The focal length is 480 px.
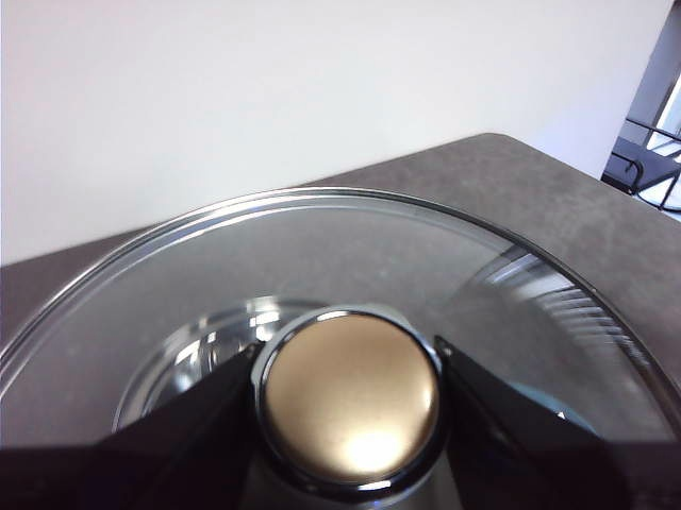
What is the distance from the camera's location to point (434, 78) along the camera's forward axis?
0.95 metres

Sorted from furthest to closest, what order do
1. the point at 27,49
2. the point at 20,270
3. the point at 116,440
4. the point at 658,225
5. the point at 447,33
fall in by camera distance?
1. the point at 447,33
2. the point at 658,225
3. the point at 20,270
4. the point at 27,49
5. the point at 116,440

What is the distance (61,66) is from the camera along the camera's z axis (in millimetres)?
603

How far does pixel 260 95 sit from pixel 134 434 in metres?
0.75

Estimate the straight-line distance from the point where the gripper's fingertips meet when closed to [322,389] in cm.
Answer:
3.4

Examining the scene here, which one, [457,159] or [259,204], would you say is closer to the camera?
[259,204]

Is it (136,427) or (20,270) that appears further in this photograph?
(20,270)

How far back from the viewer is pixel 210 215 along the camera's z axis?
203mm

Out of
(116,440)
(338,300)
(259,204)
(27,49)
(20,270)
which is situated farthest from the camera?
(20,270)

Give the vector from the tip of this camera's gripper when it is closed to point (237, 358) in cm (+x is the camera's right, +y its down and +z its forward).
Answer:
(-2.6, -0.2, -1.6)

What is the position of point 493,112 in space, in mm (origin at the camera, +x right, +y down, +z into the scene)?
(334, -331, 1115)

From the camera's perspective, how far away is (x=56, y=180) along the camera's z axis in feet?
2.21

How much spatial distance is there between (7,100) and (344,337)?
2.203 ft

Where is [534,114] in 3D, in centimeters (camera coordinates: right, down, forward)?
(46.4, -35.3, 120.8)

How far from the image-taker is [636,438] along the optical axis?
162 mm

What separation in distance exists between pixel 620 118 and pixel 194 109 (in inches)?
51.41

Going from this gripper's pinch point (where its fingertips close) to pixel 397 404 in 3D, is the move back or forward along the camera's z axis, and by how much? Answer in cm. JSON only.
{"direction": "back", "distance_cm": 3.6}

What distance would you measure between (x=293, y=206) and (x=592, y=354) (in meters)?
0.14

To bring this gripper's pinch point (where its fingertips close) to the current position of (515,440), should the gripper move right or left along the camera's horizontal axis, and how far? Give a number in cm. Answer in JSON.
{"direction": "right", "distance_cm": 2.8}

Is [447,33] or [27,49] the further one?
[447,33]

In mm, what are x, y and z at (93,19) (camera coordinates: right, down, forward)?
(-313, -290, 594)

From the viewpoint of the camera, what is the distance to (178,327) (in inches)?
8.18

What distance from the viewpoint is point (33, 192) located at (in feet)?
2.19

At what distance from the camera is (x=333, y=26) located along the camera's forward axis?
77.4 centimetres

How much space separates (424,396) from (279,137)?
78.4 centimetres

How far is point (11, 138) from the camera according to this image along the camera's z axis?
616 millimetres

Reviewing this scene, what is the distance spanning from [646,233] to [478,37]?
485mm
